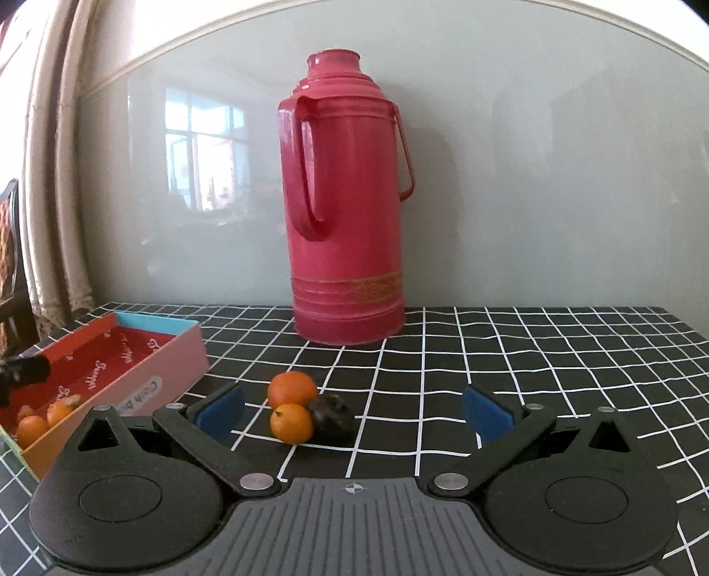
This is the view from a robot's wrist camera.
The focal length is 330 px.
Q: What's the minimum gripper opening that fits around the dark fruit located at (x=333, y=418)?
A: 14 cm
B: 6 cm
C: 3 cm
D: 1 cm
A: C
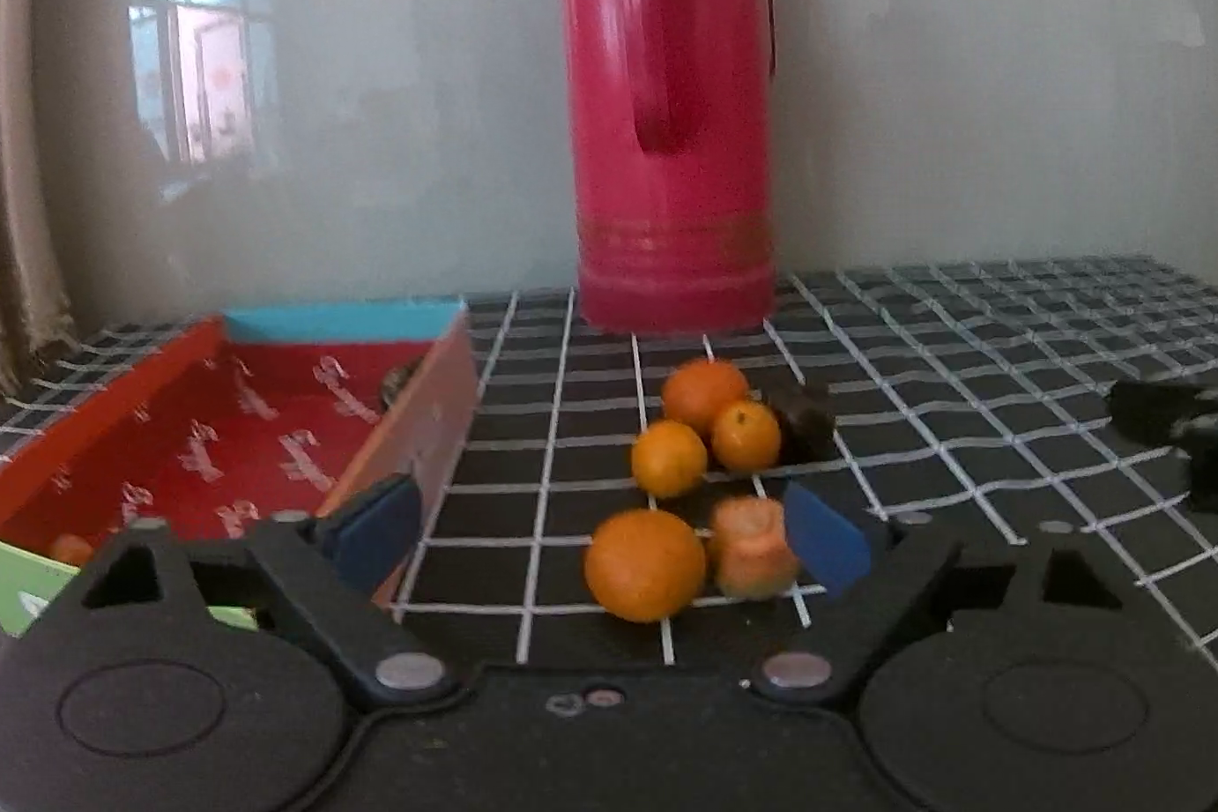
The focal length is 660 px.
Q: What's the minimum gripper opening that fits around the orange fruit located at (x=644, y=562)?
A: 4 cm
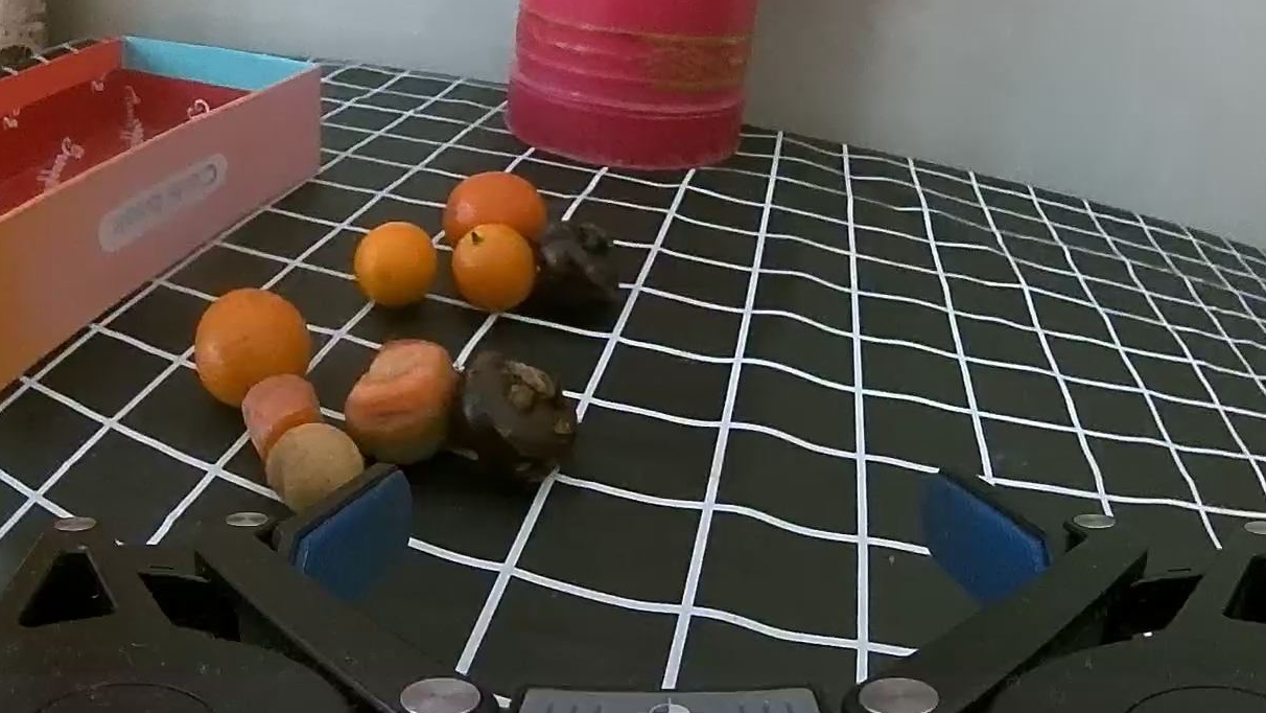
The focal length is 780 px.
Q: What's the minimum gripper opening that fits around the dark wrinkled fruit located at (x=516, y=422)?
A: 3 cm
